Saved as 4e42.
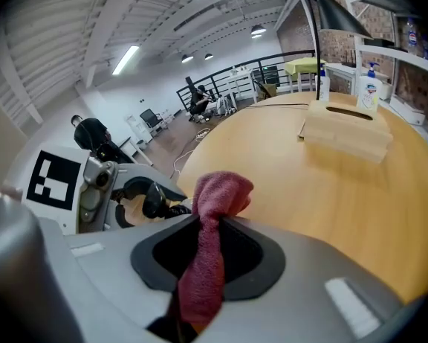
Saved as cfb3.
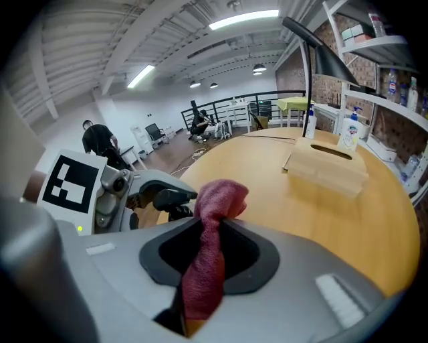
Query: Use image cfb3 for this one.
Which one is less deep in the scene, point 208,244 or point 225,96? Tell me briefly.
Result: Point 208,244 is closer.
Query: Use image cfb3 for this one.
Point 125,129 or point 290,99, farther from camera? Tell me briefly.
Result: Point 125,129 is farther.
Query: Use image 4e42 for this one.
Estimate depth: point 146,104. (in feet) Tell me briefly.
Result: Estimated at 10.7 feet.
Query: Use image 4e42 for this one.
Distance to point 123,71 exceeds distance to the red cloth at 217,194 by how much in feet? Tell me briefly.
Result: Something like 7.1 feet.
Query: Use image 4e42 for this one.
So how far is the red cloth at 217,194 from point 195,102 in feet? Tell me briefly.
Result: roughly 9.9 feet
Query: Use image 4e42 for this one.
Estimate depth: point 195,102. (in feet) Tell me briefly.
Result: Estimated at 8.2 feet.
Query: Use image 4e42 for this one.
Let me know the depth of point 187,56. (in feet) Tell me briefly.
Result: 10.4 feet.
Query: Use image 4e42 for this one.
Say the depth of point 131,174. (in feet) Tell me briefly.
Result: The camera is 0.4 feet from point 131,174.
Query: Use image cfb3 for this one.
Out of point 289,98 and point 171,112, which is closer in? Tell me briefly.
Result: Point 289,98, I think.
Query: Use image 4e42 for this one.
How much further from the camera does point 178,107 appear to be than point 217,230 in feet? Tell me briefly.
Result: 13.8 feet behind.
